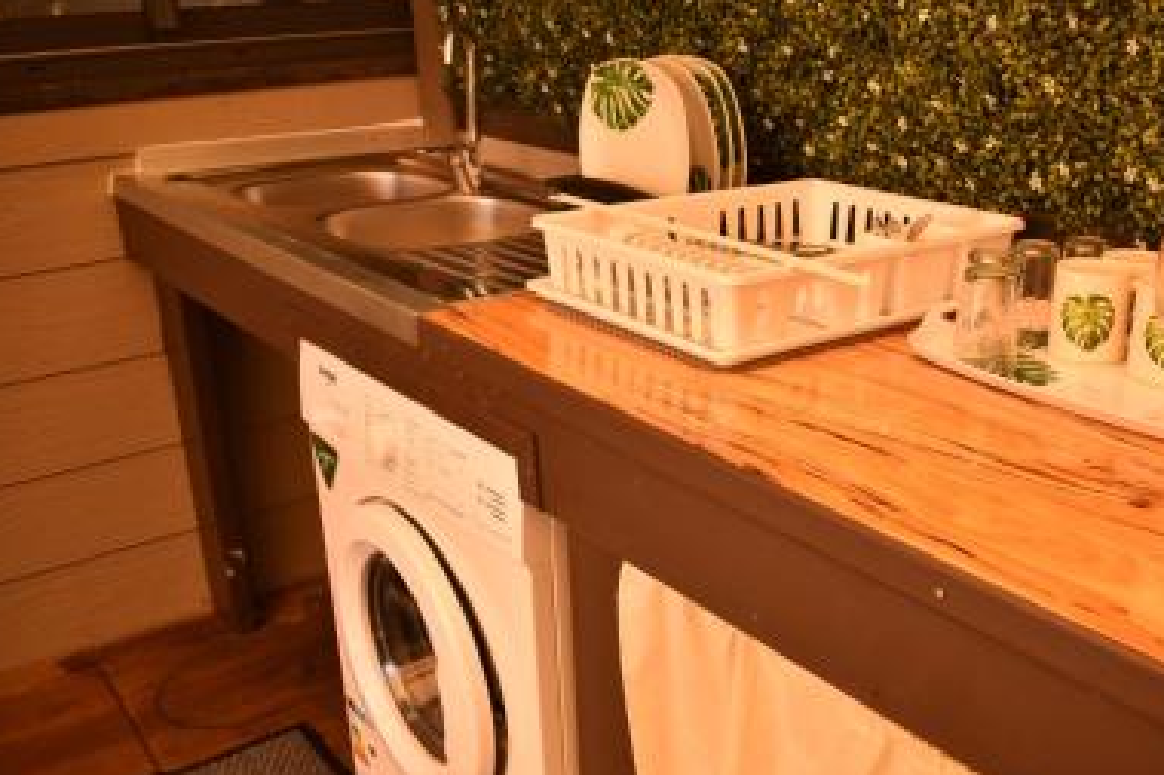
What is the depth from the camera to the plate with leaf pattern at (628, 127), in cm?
169.6
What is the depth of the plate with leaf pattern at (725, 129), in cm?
169.5
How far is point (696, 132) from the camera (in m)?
1.666
